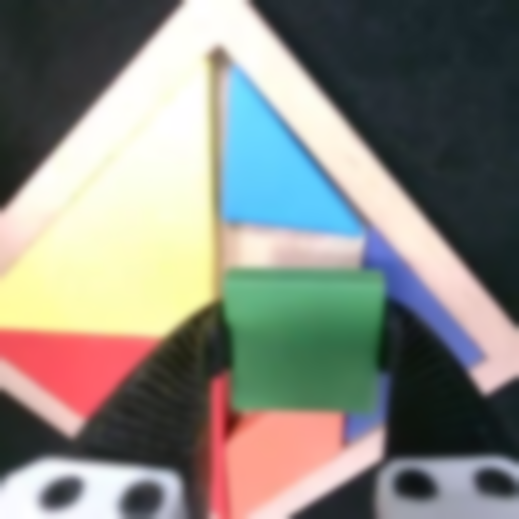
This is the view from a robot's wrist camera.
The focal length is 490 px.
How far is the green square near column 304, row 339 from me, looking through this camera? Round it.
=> 5 inches.
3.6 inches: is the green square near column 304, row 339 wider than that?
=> No.
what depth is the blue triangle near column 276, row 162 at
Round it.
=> 4 inches.
